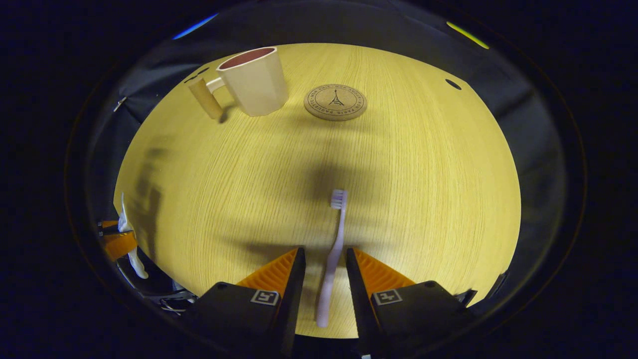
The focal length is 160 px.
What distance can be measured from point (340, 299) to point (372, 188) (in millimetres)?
137

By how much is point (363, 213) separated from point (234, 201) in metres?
0.137

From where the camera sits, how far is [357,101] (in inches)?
7.66

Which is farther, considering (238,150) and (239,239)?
(238,150)

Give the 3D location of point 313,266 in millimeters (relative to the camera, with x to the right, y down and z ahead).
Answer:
(-6, 89, 135)

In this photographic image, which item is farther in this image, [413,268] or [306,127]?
[306,127]

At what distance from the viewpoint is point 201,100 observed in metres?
0.131

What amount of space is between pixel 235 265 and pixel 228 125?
0.689ft

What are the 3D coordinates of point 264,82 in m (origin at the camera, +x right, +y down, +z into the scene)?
(-0.063, -0.131, 0.139)

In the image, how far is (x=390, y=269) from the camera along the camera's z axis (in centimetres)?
9.8

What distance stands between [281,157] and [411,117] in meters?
0.191

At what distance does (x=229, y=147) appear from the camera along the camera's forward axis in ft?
0.589

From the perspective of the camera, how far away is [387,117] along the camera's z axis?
7.32 inches

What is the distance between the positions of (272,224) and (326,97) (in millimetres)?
201

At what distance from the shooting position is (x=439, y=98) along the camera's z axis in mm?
205

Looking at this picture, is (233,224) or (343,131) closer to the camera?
(233,224)

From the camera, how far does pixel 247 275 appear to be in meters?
0.132

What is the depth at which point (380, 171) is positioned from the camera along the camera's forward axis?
16.2cm

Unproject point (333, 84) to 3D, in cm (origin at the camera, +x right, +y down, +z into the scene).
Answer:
(2.2, -18.2, 21.1)

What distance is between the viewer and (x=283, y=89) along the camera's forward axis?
176mm

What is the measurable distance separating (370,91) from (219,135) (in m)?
0.242
